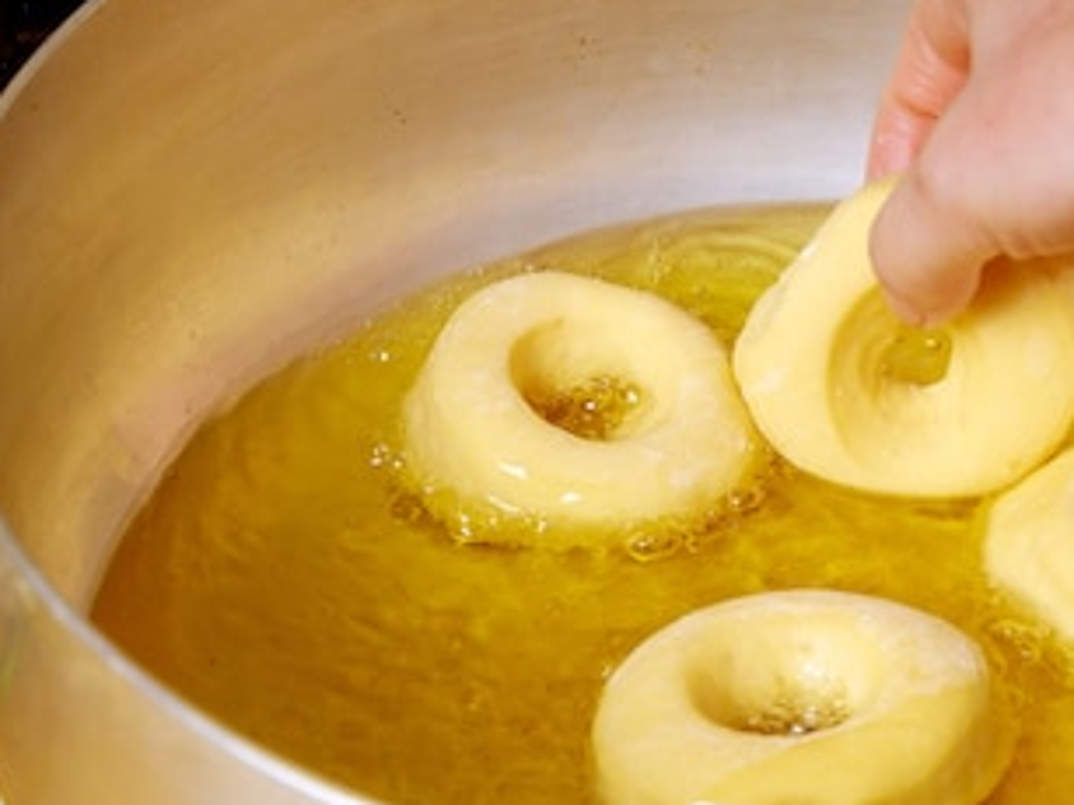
viewer distance to the raw donut seen at column 795, row 740 - 31.8in
the surface at column 239, row 313 depth - 37.6in
range to the surface at column 484, row 194 - 39.2in
sensor-to-surface at column 299, row 36 distance - 37.1in
